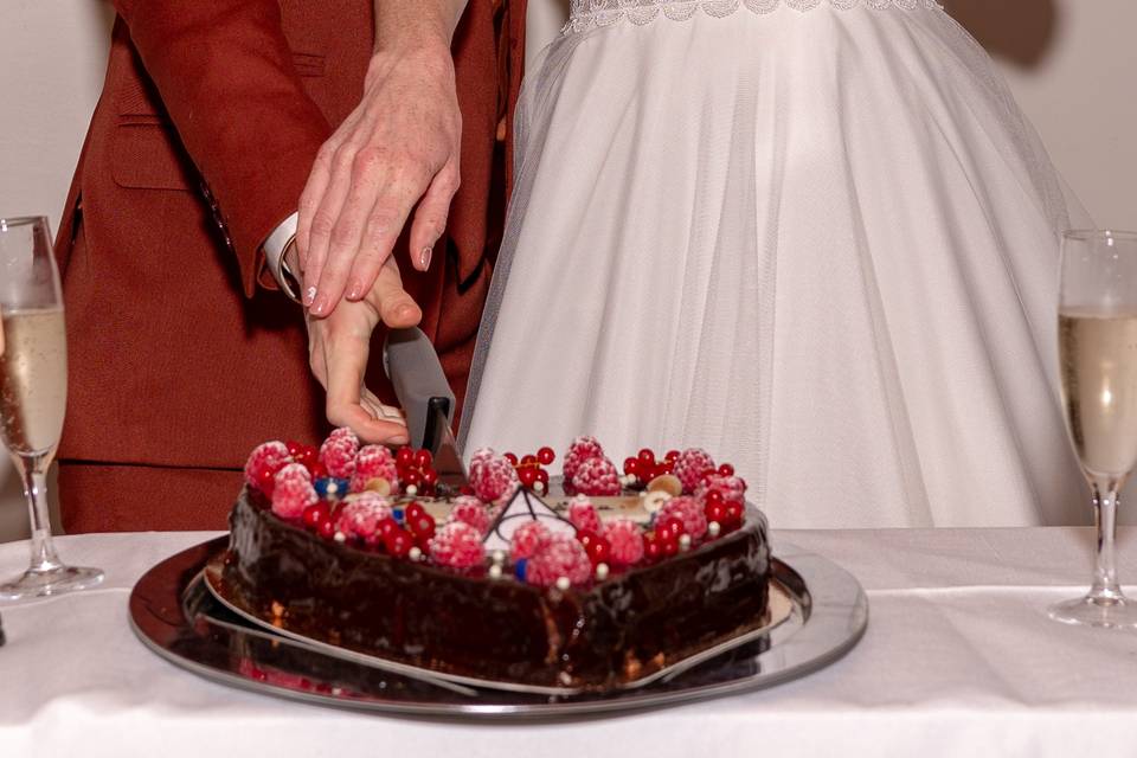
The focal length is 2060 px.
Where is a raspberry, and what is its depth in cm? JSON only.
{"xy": [559, 563], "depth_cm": 90.6}
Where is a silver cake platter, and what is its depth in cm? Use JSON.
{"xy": [413, 691], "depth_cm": 88.5}
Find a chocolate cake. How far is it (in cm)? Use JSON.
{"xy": [502, 590], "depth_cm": 91.2}
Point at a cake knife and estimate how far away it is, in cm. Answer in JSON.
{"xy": [424, 399], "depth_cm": 117.9}
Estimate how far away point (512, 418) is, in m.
1.658
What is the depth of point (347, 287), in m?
1.391
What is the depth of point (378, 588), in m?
0.952
